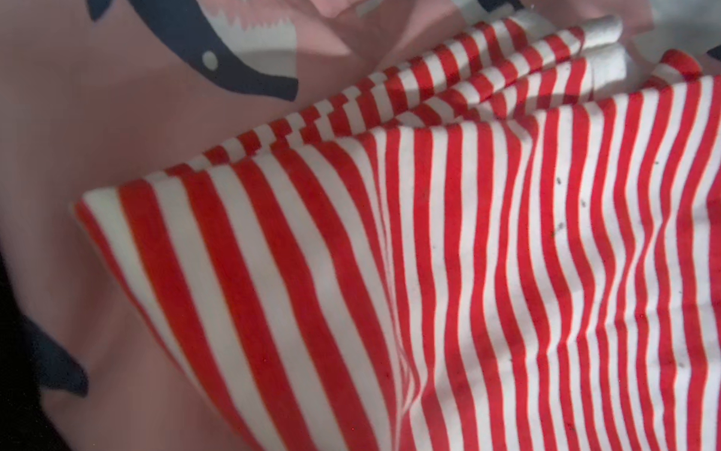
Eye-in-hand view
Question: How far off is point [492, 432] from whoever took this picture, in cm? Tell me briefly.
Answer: It's roughly 12.6cm from the lens.

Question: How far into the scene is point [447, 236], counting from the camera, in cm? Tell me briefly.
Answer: The depth is 11.8cm.

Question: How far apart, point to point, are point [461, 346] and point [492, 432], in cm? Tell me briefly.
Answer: It's about 2.8cm.

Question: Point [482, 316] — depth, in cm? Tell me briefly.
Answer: Approximately 12.5cm.

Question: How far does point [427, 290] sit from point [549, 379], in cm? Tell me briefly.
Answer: Best guess: 5.3cm.

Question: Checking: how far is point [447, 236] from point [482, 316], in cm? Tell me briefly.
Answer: Looks like 2.8cm.

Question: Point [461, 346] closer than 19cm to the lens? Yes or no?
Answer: yes

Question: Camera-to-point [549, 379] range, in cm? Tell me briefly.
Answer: The depth is 13.1cm.

